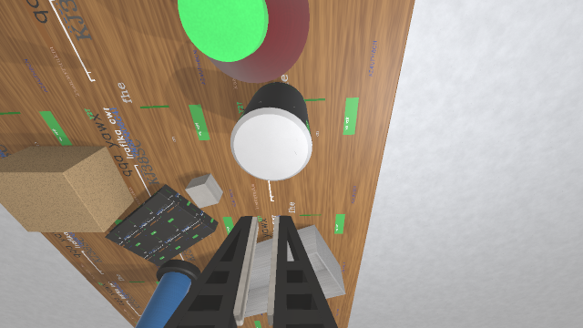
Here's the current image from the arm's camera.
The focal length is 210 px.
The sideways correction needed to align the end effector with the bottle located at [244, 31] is 0.6cm to the left.
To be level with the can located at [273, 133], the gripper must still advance 10.5cm.
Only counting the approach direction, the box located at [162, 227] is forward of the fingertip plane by 20.3cm.
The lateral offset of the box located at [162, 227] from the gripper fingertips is 21.3cm to the left.
